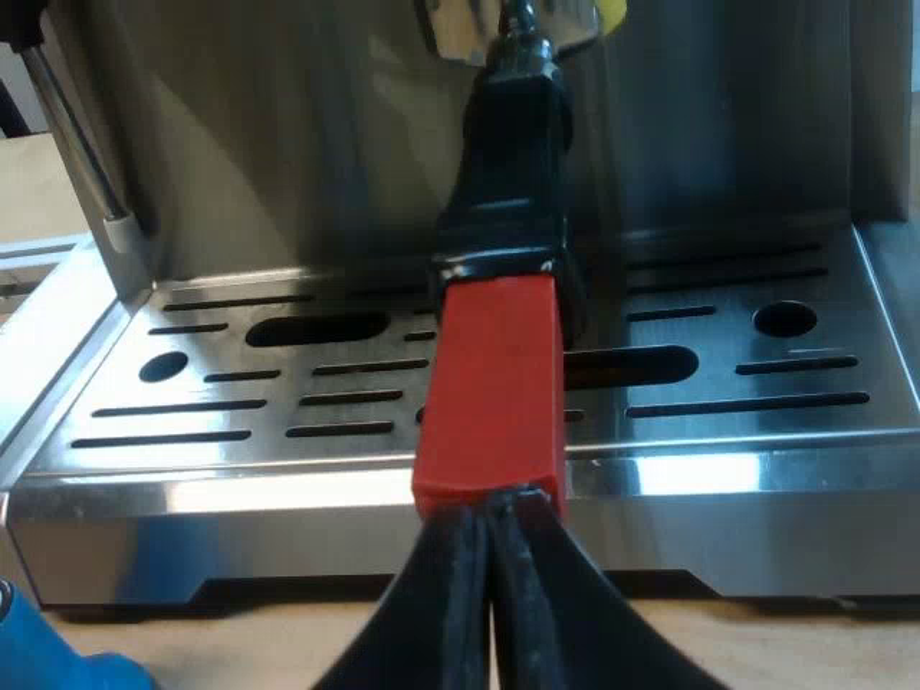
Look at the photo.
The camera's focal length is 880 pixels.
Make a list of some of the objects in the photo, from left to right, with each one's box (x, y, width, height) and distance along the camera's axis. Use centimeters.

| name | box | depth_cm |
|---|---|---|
| silver espresso machine | [0, 0, 920, 605] | 31.5 |
| red block | [413, 276, 152, 242] | 12.7 |

